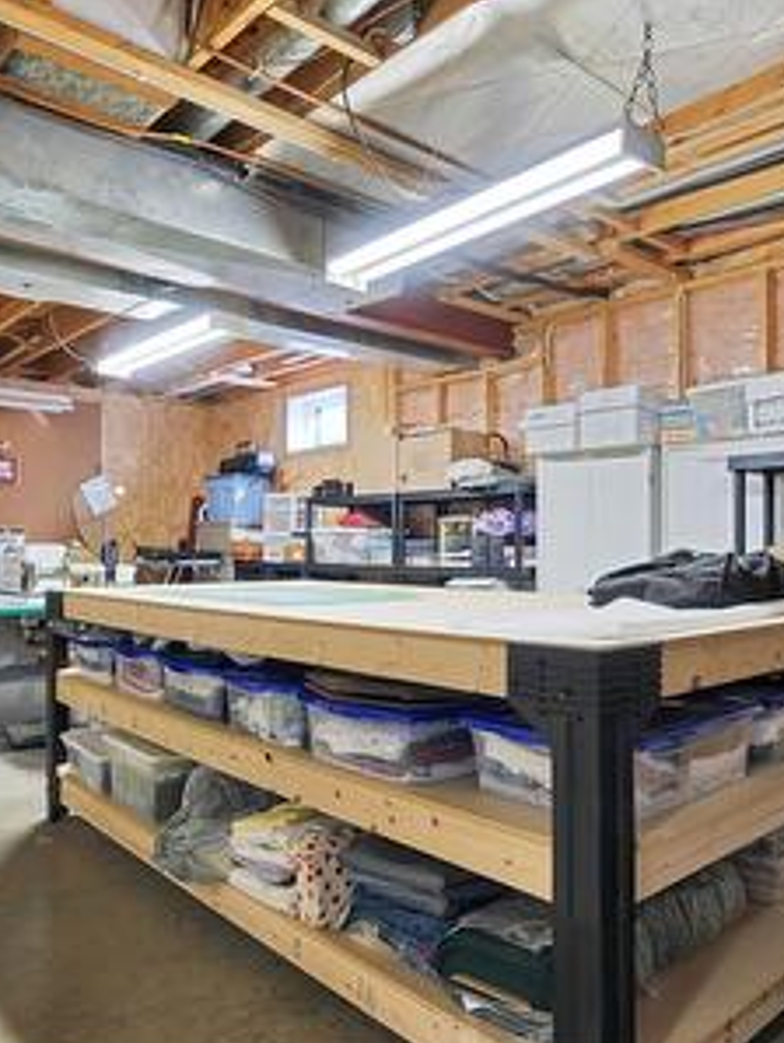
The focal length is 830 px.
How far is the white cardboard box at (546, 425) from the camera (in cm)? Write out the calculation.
Edges: (522, 427), (578, 427)
Physical span ≈ 29.7 cm
Span in the image = 578 − 522 = 56 px
Distance = focal length × physical span / span in the image = 830 × 29.7 / 56 = 440.2 cm
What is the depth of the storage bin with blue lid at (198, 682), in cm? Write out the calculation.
Edges: (194, 651), (194, 715)
Physical span ≈ 20.0 cm
Span in the image = 715 − 651 = 64 px
Distance = focal length × physical span / span in the image = 830 × 20.0 / 64 = 259.4 cm
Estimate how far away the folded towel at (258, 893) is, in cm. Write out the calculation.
Edges: (228, 878), (296, 901)
Physical span ≈ 18.7 cm
Span in the image = √((296 − 228)² + (901 − 878)²) = 72 px
Distance = focal length × physical span / span in the image = 830 × 18.7 / 72 = 215.6 cm
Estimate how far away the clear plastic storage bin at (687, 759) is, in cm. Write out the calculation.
Edges: (635, 757), (750, 757)
Physical span ≈ 23.9 cm
Span in the image = 750 − 635 = 115 px
Distance = focal length × physical span / span in the image = 830 × 23.9 / 115 = 172.5 cm
